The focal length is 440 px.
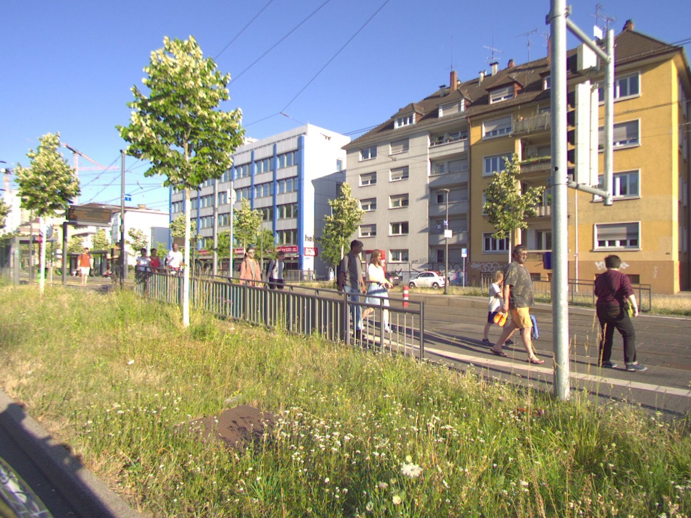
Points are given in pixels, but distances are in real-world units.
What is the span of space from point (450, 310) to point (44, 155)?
14.5 m

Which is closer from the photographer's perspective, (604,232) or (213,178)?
(213,178)

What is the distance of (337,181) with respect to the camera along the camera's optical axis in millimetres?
59563

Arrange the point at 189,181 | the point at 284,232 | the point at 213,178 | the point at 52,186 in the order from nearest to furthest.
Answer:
the point at 189,181, the point at 213,178, the point at 52,186, the point at 284,232

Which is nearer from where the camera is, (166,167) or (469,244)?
(166,167)

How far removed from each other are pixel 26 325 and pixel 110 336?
2.93 metres

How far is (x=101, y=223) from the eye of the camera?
62.1 ft

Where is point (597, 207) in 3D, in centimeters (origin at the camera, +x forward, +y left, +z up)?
(2997, -1737, 345)

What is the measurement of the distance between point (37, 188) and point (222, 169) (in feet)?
32.2

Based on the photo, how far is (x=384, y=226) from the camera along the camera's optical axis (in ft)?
150

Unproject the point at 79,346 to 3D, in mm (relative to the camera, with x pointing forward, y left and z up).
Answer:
(7196, 4332, -1388)

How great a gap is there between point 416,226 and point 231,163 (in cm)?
3603

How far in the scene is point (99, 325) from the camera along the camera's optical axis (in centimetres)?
884

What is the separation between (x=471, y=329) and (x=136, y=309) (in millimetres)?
8226

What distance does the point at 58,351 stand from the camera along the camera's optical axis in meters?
6.80

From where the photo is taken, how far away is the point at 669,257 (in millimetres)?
27138

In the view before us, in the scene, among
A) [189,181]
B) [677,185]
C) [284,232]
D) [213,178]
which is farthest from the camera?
[284,232]

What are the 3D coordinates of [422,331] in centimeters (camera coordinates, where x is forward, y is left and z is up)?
(914, -161, -147)

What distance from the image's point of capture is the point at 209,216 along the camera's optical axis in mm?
70106

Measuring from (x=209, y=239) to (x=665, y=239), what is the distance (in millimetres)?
60128

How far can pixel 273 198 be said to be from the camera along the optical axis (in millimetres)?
58579

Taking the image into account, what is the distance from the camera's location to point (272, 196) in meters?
58.5
